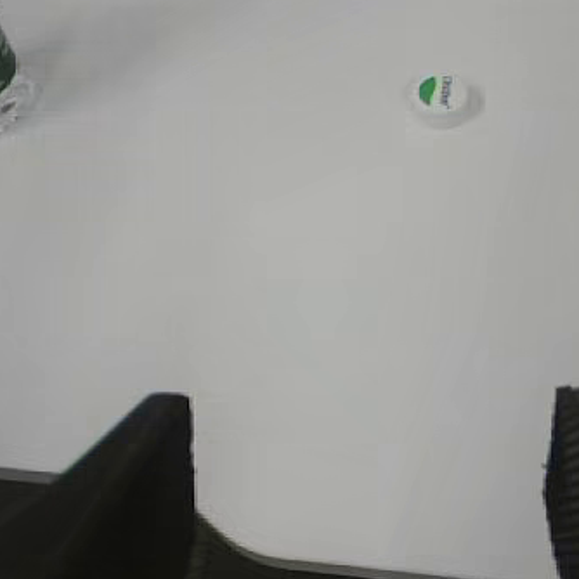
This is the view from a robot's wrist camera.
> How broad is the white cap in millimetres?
31
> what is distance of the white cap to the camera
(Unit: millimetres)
453
